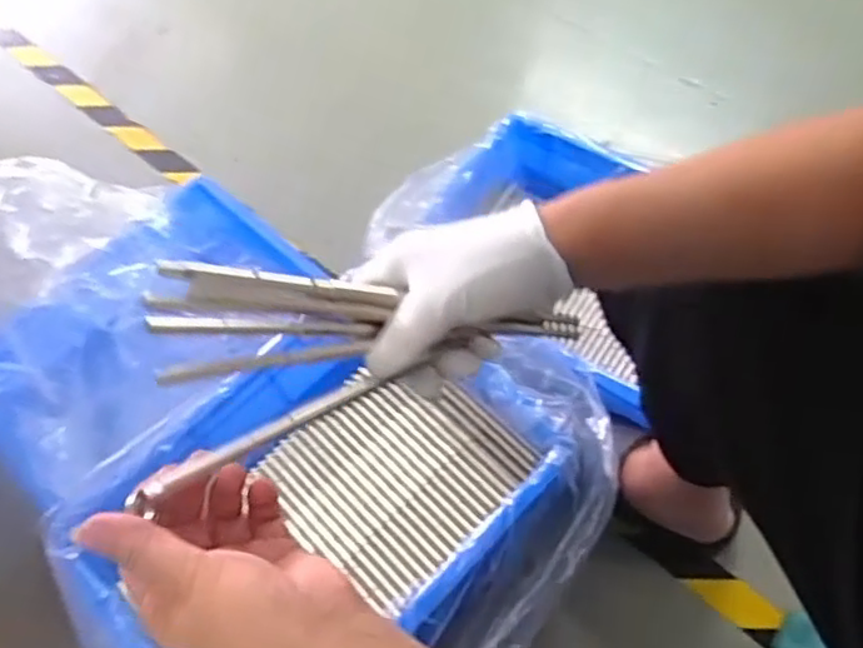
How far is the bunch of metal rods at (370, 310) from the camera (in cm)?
39.8
